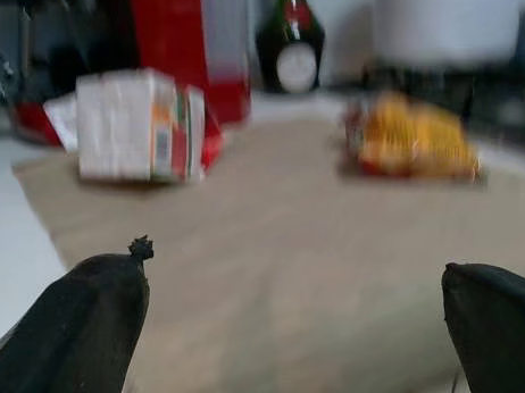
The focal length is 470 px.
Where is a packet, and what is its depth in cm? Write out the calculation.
Position in the image: (414, 140)
Opposite edges: (346, 133), (466, 136)
Size in the image = √((466 - 346)² + (136 - 133)²) = 120 px
Actual size ≈ 8.7 cm
Depth = focal length × actual size / size in the image = 470 × 8.7 / 120 = 34.1 cm
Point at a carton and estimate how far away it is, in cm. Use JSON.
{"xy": [135, 126], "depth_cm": 32.1}
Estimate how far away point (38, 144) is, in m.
0.48
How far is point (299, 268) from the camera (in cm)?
24.0
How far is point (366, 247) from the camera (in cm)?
25.6
